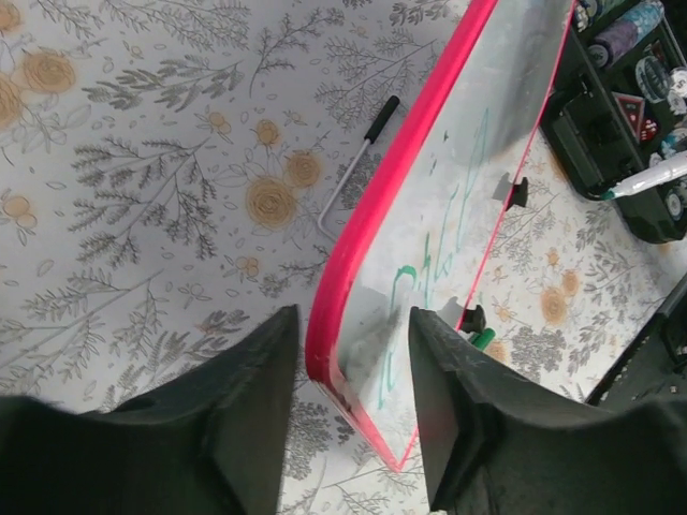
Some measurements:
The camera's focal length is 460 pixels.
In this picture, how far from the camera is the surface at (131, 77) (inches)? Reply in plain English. The surface at (131, 77) lies at roughly 12.5 in from the camera.
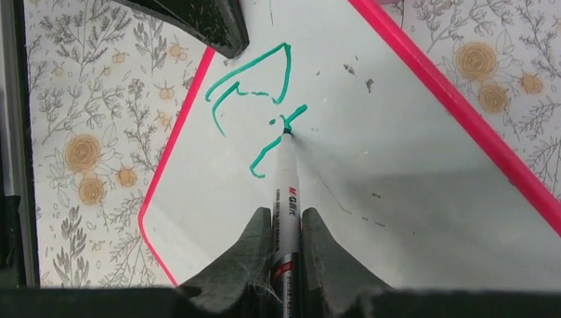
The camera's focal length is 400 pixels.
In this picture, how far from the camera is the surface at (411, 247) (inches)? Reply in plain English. The surface at (411, 247) lies at roughly 6.6 in from the camera.
